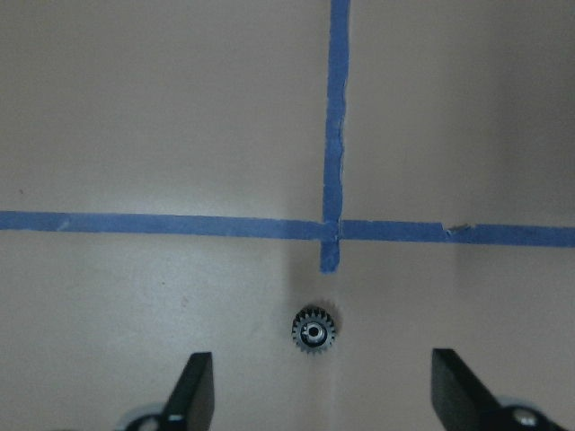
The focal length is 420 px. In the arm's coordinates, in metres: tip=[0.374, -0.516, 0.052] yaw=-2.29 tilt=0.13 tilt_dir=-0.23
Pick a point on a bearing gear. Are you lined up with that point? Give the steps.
Bearing gear: pixel (312, 327)
Going straight down, the gripper lands at: (319, 330)
Gap right in the picture ≈ -0.003 m
Gap up in the picture ≈ 0.002 m
Picture right, in the arm's axes = (cos(yaw), sin(yaw)) = (cos(-2.29), sin(-2.29)) = (-0.659, -0.752)
Picture up, in the arm's axes = (-sin(yaw), cos(yaw)) = (0.752, -0.659)
Move = gap right · picture right + gap up · picture up = -0.003 · (-0.659, -0.752) + 0.002 · (0.752, -0.659) = (0.003, 0.001) m
Goal = tip + move = (0.374, -0.516) + (0.003, 0.001) = (0.377, -0.515) m
Distance to move = √(0.003² + 0.001²) = 0.003 m
Lined up (within 0.02 m)? 0.003 < 0.02, so yes
